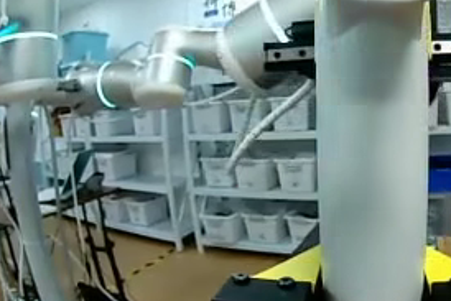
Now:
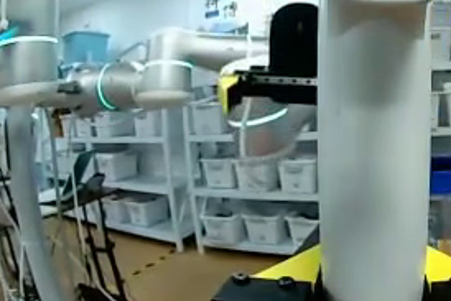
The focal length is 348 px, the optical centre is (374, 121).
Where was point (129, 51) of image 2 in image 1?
[128, 50]
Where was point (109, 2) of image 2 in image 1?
[108, 1]
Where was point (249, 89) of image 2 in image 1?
moved
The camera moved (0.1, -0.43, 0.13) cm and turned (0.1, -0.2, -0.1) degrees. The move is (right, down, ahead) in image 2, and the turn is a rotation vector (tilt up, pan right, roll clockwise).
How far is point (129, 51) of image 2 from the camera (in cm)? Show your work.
Match in image 1: (128, 50)
Lens distortion: too large to triangulate
Estimated depth ≈ 257.7 cm
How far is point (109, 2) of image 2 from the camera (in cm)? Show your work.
Match in image 1: (108, 1)
Lens distortion: too large to triangulate
Estimated depth ≈ 306.8 cm
